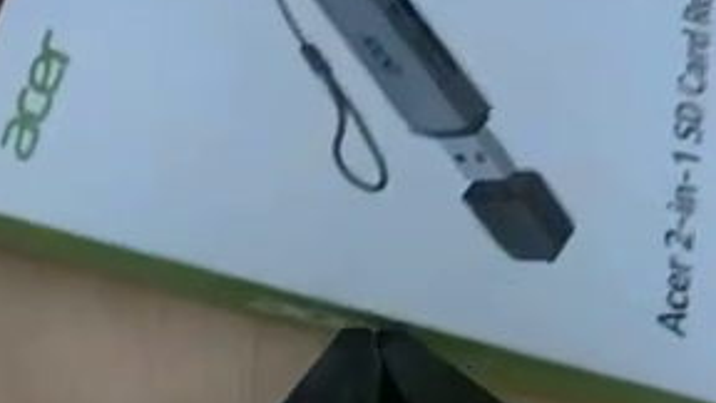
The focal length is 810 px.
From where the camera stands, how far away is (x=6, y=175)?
4.25 inches

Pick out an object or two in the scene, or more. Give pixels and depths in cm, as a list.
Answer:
- white card-reader box (371, 85): 12.3 cm

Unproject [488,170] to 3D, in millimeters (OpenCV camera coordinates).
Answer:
(19, -4, 121)

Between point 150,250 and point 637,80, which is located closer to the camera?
point 150,250

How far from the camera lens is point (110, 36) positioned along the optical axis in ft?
0.387

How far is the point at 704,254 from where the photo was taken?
0.123 meters

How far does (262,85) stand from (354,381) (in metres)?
0.051

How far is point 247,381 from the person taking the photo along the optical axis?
0.392ft

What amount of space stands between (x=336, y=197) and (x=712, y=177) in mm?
58

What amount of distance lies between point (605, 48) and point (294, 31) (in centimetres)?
5.0

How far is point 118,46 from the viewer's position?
118 mm

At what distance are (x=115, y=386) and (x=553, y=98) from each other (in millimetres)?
79

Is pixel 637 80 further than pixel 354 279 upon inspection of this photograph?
Yes

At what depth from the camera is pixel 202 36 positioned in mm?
121

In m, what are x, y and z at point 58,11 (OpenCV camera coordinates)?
(-0.045, -0.029, 0.118)

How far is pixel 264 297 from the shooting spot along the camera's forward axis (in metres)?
0.115

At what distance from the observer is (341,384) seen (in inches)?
3.34
